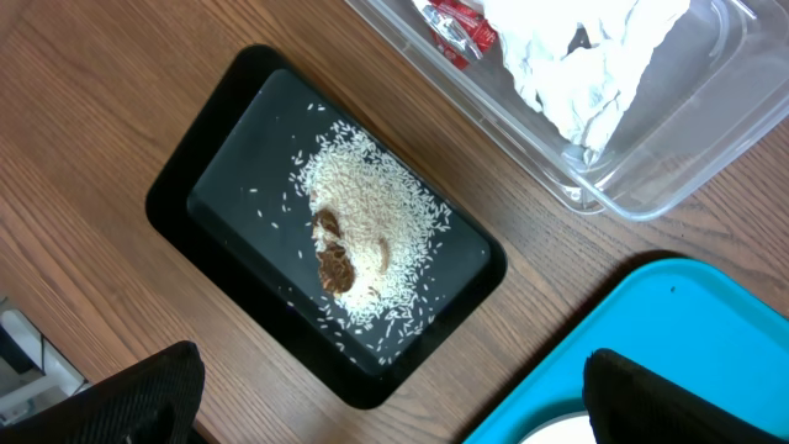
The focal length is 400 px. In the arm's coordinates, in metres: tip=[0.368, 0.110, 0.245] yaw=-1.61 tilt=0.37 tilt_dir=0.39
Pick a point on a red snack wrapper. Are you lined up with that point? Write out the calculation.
Red snack wrapper: at (455, 25)
Spot straight below the gripper: (442, 230)
Offset right in the picture ≈ 0.007 m
Offset up in the picture ≈ 0.147 m
Picture right, in the arm's axes = (cos(yaw), sin(yaw)) = (cos(-1.61), sin(-1.61)) = (-0.039, -0.999)
Picture up, in the arm's axes = (-sin(yaw), cos(yaw)) = (0.999, -0.039)
Move = offset right × picture right + offset up × picture up = 0.007 × (-0.039, -0.999) + 0.147 × (0.999, -0.039) = (0.147, -0.013) m
Target = tip + move = (0.368, 0.110) + (0.147, -0.013) = (0.515, 0.097) m
Distance to move = √(0.147² + (-0.013)²) = 0.148 m
Lined up (within 0.02 m)? 0.148 ≥ 0.02, so no
